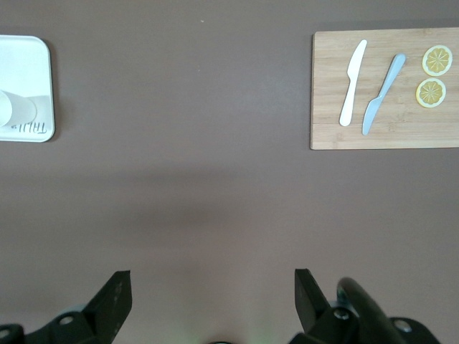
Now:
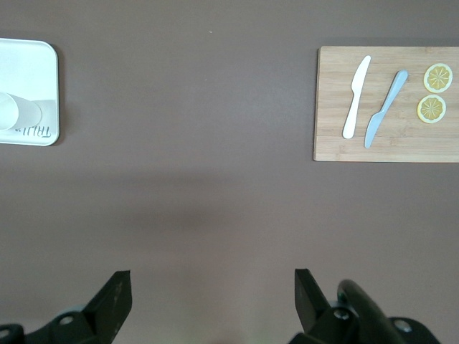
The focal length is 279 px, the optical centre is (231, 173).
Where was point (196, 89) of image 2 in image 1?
[190, 81]
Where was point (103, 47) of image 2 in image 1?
[95, 41]
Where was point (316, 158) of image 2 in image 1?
[313, 147]
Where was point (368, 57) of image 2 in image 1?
[364, 41]
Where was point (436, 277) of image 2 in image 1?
[438, 265]
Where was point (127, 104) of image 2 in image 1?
[121, 98]
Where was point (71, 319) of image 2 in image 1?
on the gripper
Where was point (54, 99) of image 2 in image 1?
[48, 95]
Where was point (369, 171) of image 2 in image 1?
[368, 159]
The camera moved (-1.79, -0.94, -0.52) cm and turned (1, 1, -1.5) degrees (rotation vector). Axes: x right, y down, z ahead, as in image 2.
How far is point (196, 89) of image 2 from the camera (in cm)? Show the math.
In image 1: (190, 81)
Lens distortion: small
With the camera's turn undone = (190, 81) rotated by (-1, -1, 1.5) degrees = (188, 85)
Parallax in x = 188 - 196 = -8 px, too small to triangulate
Depth ≈ 59.7 cm
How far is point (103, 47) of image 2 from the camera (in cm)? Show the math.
In image 1: (95, 41)
Lens distortion: small
With the camera's turn undone = (95, 41) rotated by (-1, -1, 1.5) degrees = (94, 42)
Parallax in x = 94 - 103 = -9 px, too small to triangulate
Depth ≈ 58.7 cm
